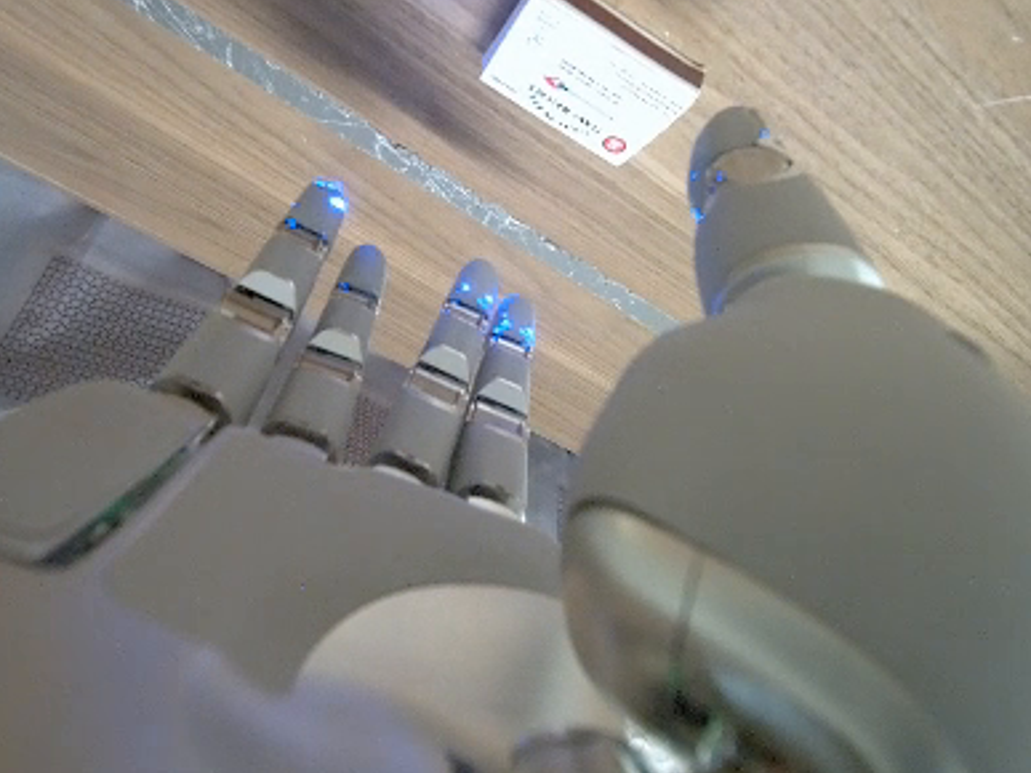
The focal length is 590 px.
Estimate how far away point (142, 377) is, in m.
0.403
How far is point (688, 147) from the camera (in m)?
0.196
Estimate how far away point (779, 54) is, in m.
0.158
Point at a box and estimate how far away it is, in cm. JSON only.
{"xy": [579, 67], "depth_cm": 16.5}
